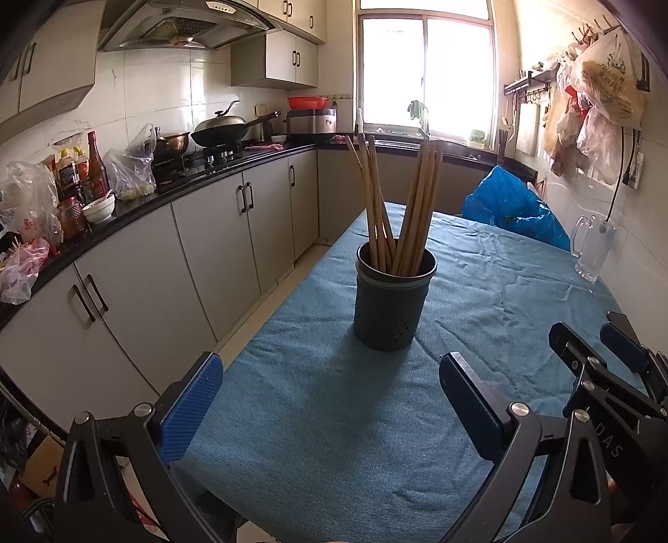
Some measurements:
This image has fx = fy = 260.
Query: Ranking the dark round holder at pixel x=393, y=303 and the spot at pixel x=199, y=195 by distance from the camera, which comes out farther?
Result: the spot at pixel x=199, y=195
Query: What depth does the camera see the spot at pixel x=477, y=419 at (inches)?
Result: about 2.7 inches
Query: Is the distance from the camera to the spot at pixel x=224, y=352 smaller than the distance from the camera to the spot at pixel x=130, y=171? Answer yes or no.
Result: no
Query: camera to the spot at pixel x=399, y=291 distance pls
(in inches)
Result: about 8.9 inches
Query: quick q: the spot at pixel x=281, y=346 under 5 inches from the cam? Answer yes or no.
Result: no
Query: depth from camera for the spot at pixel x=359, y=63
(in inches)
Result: about 62.1 inches
